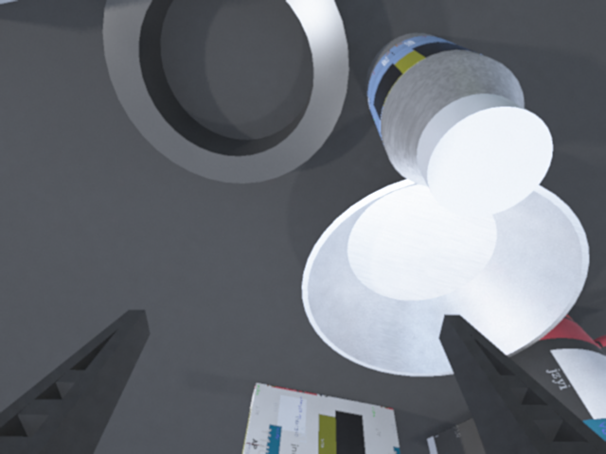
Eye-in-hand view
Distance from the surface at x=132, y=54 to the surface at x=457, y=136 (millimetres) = 139
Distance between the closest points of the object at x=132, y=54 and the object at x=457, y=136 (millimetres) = 10
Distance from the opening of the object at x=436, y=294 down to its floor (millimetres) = 40
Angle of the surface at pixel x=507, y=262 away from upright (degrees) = 32
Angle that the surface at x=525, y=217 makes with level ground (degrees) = 59
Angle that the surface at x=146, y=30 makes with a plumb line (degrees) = 0
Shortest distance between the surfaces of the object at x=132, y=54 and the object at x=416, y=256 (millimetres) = 32
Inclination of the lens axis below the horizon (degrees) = 56
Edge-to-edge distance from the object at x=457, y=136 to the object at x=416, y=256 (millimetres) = 5
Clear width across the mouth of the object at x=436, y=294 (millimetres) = 137
